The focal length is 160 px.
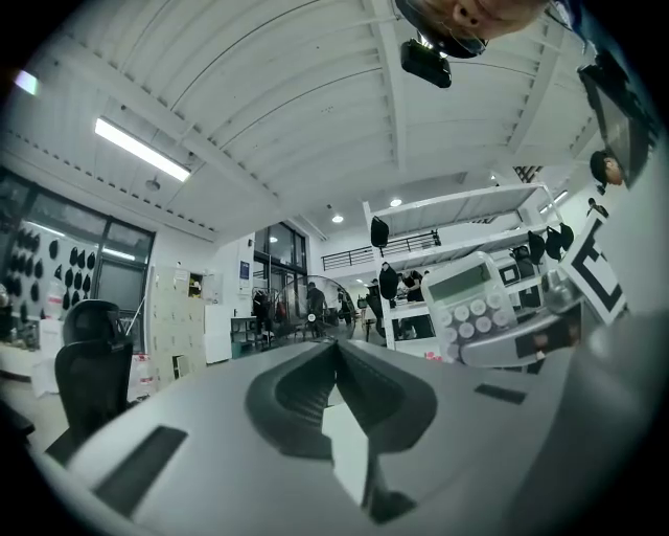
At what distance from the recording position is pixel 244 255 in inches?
151.24

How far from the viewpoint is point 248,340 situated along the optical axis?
3.30 meters

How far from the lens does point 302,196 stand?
2311mm

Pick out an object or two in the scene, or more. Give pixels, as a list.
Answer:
- calculator (470, 303)

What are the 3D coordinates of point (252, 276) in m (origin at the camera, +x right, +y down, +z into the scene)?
(-2.241, 0.290, 3.992)

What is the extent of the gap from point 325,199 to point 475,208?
1.89m

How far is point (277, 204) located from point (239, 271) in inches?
87.60

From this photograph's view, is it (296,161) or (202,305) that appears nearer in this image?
(296,161)

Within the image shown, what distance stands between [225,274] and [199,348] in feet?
5.66

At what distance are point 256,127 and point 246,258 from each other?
3337 mm

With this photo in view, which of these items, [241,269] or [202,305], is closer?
[202,305]

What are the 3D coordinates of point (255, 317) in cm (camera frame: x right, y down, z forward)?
(-184.5, 119.8, 334.6)

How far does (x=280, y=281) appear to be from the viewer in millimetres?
5540

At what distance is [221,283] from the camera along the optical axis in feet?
8.80

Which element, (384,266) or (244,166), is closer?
(384,266)

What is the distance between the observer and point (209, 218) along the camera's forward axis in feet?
8.22

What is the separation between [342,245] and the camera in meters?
8.37

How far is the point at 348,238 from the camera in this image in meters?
8.26
